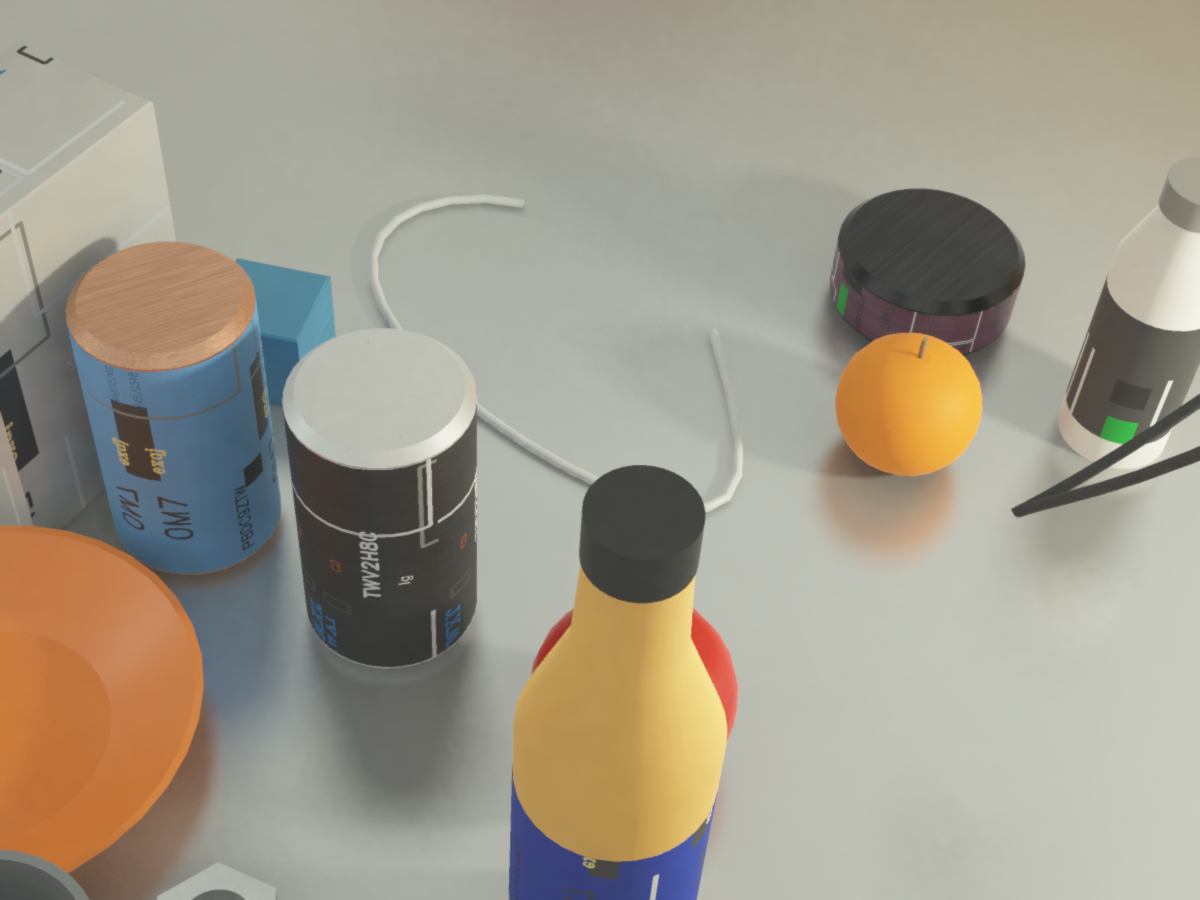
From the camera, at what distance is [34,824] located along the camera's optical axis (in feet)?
2.018

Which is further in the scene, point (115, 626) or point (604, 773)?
point (115, 626)

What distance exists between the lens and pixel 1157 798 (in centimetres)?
65.0

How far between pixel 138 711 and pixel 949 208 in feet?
1.396

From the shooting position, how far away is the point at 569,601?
69.7 cm

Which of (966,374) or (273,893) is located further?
(966,374)

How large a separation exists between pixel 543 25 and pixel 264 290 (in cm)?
28.9

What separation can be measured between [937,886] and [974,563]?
0.492 ft

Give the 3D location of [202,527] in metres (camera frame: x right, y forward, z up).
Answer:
(-0.151, 0.671, -0.029)

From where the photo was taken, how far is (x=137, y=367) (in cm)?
60.6

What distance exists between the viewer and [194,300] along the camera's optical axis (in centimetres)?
62.5

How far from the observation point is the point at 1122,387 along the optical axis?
28.65 inches

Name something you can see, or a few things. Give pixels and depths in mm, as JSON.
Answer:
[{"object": "bottle", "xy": [621, 711], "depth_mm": 460}]

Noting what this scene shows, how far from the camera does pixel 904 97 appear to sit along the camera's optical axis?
3.053 feet

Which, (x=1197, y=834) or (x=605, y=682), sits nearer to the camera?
(x=605, y=682)

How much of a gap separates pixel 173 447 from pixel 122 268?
0.218ft

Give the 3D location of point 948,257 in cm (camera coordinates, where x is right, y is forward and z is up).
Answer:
(15.6, 79.3, 8.6)

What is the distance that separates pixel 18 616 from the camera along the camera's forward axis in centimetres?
67.0
